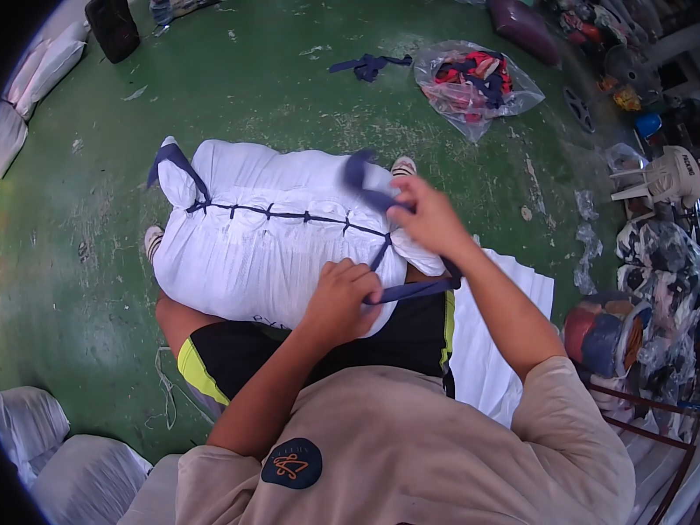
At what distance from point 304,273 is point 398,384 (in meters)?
0.208

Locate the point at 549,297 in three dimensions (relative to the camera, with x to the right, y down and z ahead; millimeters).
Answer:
(1007, 174, 1087)

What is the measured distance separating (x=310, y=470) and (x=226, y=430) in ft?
0.379

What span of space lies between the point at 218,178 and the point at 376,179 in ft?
0.902

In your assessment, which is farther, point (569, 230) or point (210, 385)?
point (569, 230)

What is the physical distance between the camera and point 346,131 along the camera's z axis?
3.485 feet

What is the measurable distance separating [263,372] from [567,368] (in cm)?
39.2

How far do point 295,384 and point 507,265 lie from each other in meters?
1.013

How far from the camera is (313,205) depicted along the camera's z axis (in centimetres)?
41.1

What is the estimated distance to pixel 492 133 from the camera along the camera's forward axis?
1.227 meters

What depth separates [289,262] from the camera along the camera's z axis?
39.6cm

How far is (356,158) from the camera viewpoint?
1.290ft

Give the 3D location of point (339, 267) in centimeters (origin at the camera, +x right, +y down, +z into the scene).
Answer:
(-1.4, 0.7, 36.4)

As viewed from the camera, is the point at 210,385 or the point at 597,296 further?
the point at 597,296

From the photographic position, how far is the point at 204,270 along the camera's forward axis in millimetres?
376

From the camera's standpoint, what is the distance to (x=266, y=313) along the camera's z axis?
423 millimetres

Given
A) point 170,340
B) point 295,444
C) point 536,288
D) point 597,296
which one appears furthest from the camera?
point 597,296

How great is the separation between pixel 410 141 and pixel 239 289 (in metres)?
1.029

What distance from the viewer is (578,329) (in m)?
1.130

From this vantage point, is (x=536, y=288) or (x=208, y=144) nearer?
(x=208, y=144)

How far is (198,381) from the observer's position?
0.389 m

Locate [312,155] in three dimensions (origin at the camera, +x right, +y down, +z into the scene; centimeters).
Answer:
(-7.1, -19.4, 45.8)

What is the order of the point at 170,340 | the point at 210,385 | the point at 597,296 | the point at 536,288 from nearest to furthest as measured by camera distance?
the point at 210,385 → the point at 170,340 → the point at 536,288 → the point at 597,296
